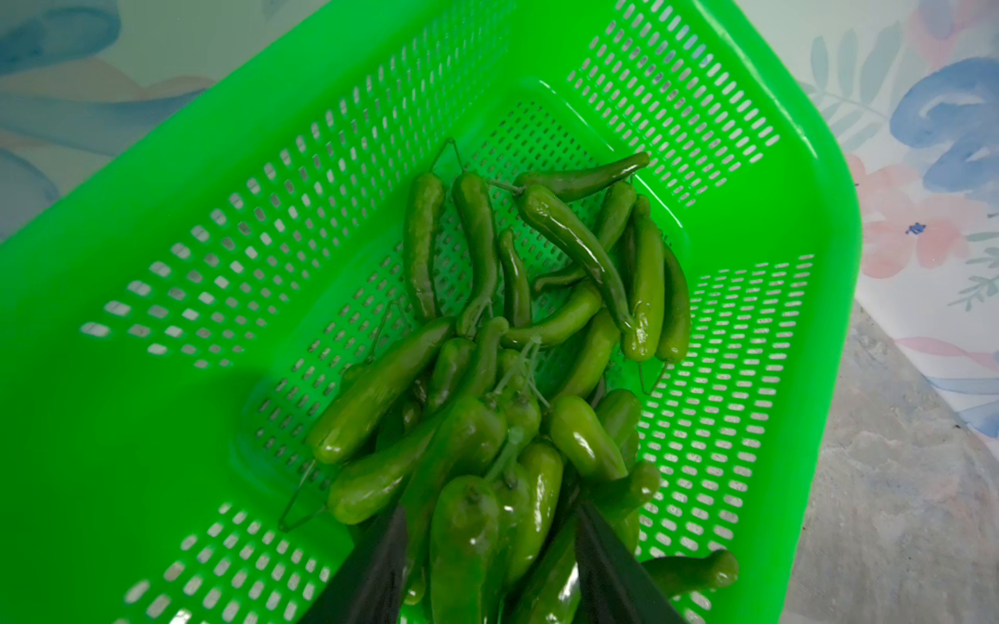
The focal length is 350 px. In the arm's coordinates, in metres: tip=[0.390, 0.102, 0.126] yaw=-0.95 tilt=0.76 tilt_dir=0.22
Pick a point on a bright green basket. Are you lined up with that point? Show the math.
Bright green basket: at (810, 217)
Going straight down, the gripper lands at: (478, 503)
Offset right in the image ≈ 0.224 m
Offset up in the image ≈ 0.135 m
Image right, in the arm's axes = (cos(yaw), sin(yaw)) = (cos(-0.95), sin(-0.95)) = (0.582, -0.813)
Image up, in the arm's axes = (-sin(yaw), cos(yaw)) = (0.813, 0.582)
Move = offset right × image right + offset up × image up = 0.224 × (0.582, -0.813) + 0.135 × (0.813, 0.582) = (0.240, -0.104) m
Goal = tip + move = (0.390, 0.102) + (0.240, -0.104) = (0.630, -0.002) m
Length of the move = √(0.240² + (-0.104)²) = 0.262 m
Lined up (within 0.02 m)? 0.262 ≥ 0.02, so no
